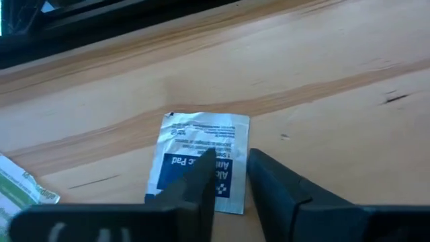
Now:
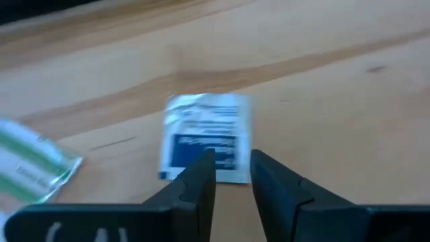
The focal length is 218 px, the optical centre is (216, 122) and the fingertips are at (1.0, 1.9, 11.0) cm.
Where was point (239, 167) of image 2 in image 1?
[235, 195]
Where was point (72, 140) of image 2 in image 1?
[55, 177]
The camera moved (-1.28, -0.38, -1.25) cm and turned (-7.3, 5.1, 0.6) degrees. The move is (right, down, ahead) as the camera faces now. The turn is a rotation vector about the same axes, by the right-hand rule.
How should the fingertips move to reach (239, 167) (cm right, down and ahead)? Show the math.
In image 1: (235, 195)
Lens distortion: small
Without the rotation = (235, 195) rotated by (7.3, -5.1, -0.6) degrees = (216, 165)
Parallax in x = 216 - 239 = -23 px
Pixels from centre = 216 - 216 = 0 px
Depth = (focal length · move right - pixels from centre · move ahead) / parallax = (218 · (-1.28) - 0 · (-1.25)) / (-23) = (-279.04 - 0) / (-23) = -279.04 / (-23) = 12.1 cm
Right of the camera = (x - centre x) · depth / focal length = (239 - 216) · 12.1 / 218 = 1.3 cm
Down from the camera = (y - centre y) · depth / focal length = (167 - 122) · 12.1 / 218 = 2.5 cm
From the fingertips = (right, down, depth) - fingertips = (1.3, 2.5, 12.1) - (1.0, 1.9, 11.0) = (0.3, 0.6, 1.1) cm
Is that point where the fingertips would close? maybe
